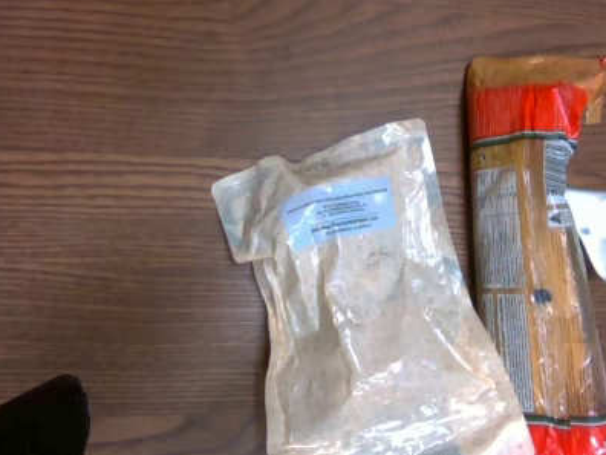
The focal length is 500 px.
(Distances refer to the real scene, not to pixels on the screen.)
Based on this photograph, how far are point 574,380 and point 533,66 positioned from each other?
210mm

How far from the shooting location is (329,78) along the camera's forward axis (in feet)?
1.146

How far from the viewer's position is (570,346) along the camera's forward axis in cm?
29.4

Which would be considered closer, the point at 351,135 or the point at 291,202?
the point at 291,202

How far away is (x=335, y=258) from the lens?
0.302 metres

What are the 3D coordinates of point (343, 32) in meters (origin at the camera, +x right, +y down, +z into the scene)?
(0.030, -0.139, 0.355)

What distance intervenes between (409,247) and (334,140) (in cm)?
9.0

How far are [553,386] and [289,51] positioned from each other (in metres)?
0.280

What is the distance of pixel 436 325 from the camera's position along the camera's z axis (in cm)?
31.0

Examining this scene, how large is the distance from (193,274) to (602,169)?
1.028 feet

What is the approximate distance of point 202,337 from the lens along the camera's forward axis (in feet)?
1.048

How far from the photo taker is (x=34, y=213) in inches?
12.50

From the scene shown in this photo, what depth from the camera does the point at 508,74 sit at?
0.336m

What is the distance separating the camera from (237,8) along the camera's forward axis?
34.8cm

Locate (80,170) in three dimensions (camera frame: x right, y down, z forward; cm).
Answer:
(-13.9, -3.6, 32.3)

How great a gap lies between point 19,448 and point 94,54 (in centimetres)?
30.8

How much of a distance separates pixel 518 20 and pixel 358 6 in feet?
0.418

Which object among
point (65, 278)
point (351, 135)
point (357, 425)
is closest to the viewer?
point (357, 425)

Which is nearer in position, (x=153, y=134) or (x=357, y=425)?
(x=357, y=425)

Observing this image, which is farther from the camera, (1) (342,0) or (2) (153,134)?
(1) (342,0)

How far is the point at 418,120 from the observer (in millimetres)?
337

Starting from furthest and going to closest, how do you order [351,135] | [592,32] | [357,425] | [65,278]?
[592,32], [351,135], [65,278], [357,425]

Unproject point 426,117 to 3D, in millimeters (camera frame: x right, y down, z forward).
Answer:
(90, -80, 355)
